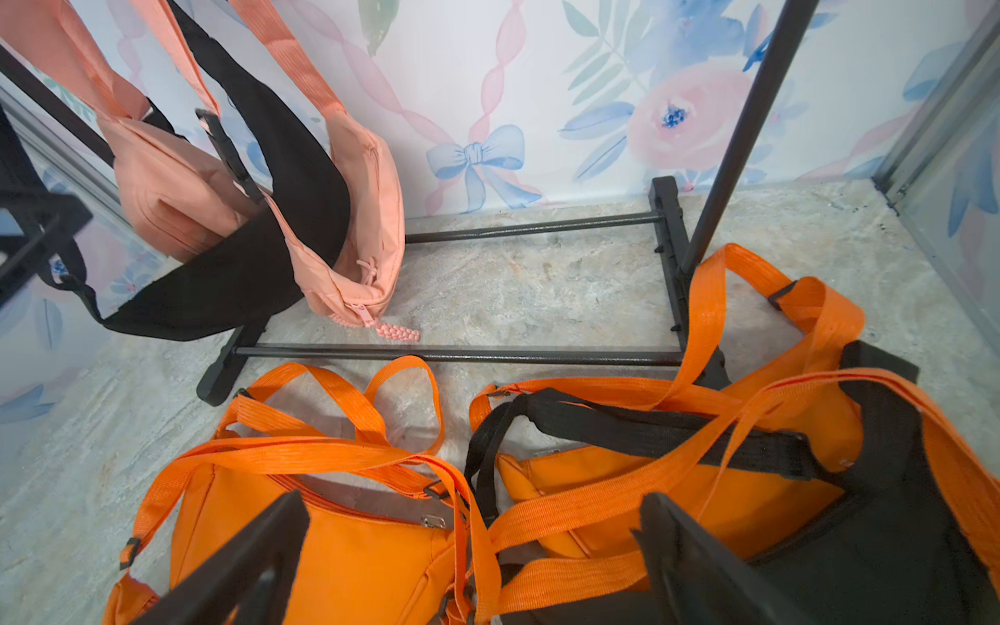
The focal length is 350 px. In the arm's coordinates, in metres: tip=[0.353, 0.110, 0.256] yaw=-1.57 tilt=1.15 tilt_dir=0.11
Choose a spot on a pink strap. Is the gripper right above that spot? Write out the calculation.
Pink strap: pixel (303, 70)
Spot straight below the gripper: (543, 574)
Gap right in the picture ≈ -0.173 m
Gap up in the picture ≈ 0.361 m
Picture right, in the arm's axes = (cos(yaw), sin(yaw)) = (cos(-1.57), sin(-1.57)) = (0.001, -1.000)
Picture up, in the arm's axes = (-sin(yaw), cos(yaw)) = (1.000, 0.001)
Move = gap right · picture right + gap up · picture up = -0.173 · (0.001, -1.000) + 0.361 · (1.000, 0.001) = (0.361, 0.173) m
Goal = tip + move = (0.353, 0.110) + (0.361, 0.173) = (0.714, 0.283) m
Length of the move = √(0.361² + 0.173²) = 0.400 m
Lined up (within 0.02 m)? 0.400 ≥ 0.02, so no
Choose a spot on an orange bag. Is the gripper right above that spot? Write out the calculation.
Orange bag: pixel (380, 569)
Spot straight below the gripper: (543, 574)
Gap right in the picture ≈ -0.130 m
Gap up in the picture ≈ 0.004 m
Picture right, in the arm's axes = (cos(yaw), sin(yaw)) = (cos(-1.57), sin(-1.57)) = (0.001, -1.000)
Picture up, in the arm's axes = (-sin(yaw), cos(yaw)) = (1.000, 0.001)
Move = gap right · picture right + gap up · picture up = -0.130 · (0.001, -1.000) + 0.004 · (1.000, 0.001) = (0.004, 0.130) m
Goal = tip + move = (0.353, 0.110) + (0.004, 0.130) = (0.357, 0.240) m
Length of the move = √(0.004² + 0.130²) = 0.130 m
Lined up (within 0.02 m)? 0.130 ≥ 0.02, so no
